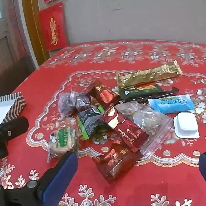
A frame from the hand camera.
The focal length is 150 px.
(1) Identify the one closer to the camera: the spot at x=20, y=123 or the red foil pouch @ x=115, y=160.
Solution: the spot at x=20, y=123
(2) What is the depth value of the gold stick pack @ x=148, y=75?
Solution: ~0.336 m
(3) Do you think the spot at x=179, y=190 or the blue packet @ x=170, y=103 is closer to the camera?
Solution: the spot at x=179, y=190
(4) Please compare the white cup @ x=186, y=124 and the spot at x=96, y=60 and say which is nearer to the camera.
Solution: the white cup @ x=186, y=124
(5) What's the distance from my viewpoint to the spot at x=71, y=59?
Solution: ~0.573 m
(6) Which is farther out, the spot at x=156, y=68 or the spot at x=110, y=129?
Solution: the spot at x=156, y=68
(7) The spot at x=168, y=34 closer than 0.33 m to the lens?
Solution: no
